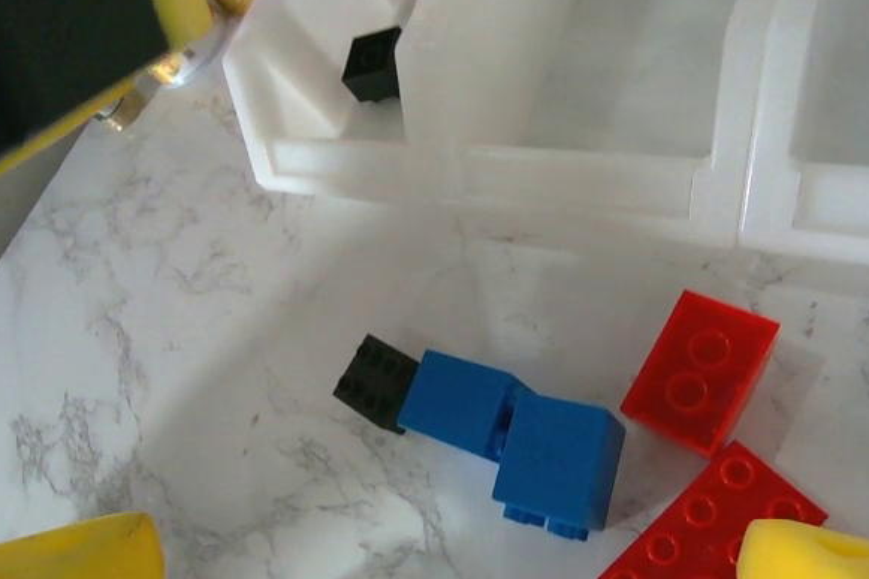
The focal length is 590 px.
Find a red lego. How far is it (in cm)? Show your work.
Position in the image: (691, 389)
Endpoints: (668, 435), (732, 307)
Apparent size = √((732 − 668)² + (435 − 307)²) = 143 px
Actual size ≈ 4.7 cm
Depth = focal length × actual size / apparent size = 590 × 4.7 / 143 = 19.4 cm
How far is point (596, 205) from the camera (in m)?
0.21
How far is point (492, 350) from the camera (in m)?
0.25
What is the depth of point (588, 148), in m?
0.26
